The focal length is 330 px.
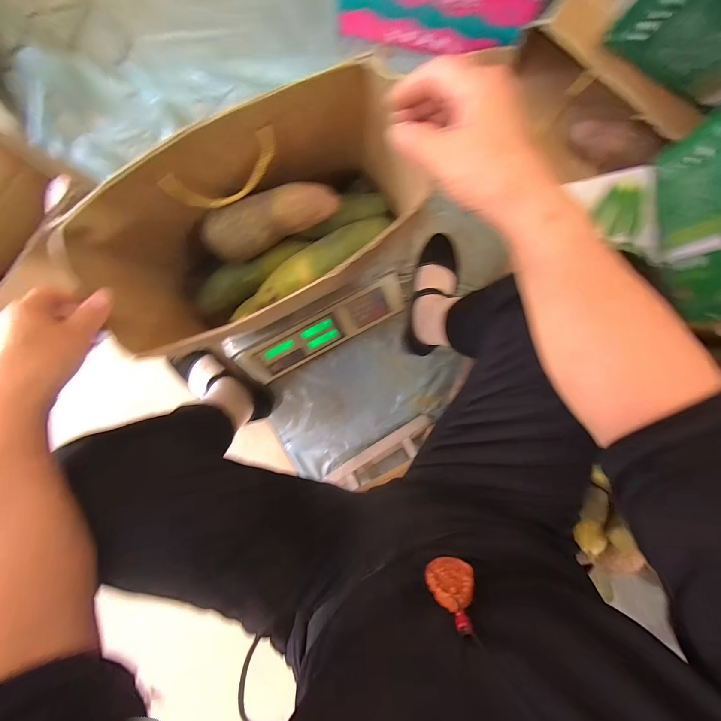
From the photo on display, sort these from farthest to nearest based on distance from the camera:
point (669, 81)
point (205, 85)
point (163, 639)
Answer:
1. point (205, 85)
2. point (669, 81)
3. point (163, 639)

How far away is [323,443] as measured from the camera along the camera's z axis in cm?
72.0

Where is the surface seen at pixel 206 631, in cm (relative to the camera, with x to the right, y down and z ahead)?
(-15.1, 26.5, 32.1)

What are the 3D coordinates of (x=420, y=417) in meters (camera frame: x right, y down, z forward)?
(0.129, 0.122, 0.707)

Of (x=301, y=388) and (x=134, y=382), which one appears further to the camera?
(x=301, y=388)

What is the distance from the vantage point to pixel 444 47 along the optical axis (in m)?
0.617

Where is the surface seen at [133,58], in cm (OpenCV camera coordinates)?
(-45.0, -59.9, 65.2)

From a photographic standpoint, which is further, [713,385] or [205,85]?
[205,85]

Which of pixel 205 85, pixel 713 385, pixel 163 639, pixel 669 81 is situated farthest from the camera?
pixel 205 85

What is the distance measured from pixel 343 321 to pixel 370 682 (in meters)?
0.530

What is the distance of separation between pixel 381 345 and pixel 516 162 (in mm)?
511

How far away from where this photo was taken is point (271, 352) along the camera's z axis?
64.2 centimetres

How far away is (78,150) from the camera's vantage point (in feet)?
2.101

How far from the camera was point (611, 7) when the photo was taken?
495 mm

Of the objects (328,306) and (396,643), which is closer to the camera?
(396,643)

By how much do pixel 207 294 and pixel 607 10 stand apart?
0.742m

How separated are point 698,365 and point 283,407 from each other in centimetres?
63.7

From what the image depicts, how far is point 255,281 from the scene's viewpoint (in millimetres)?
499

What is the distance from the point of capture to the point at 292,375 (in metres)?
0.694

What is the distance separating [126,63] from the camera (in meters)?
0.652

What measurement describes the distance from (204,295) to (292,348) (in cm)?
19.9

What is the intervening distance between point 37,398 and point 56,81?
2.411 feet

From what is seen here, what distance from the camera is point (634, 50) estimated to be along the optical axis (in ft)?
1.639
